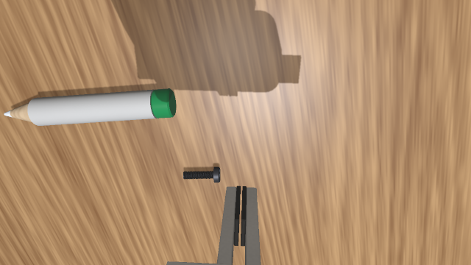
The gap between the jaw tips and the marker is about 120 mm.
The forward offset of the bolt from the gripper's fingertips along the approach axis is 88 mm.
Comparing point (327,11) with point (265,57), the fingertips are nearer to point (265,57).
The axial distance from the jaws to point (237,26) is 96 mm.
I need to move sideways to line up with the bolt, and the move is 28 mm left.
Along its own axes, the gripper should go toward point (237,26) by 5 mm left and 58 mm up.
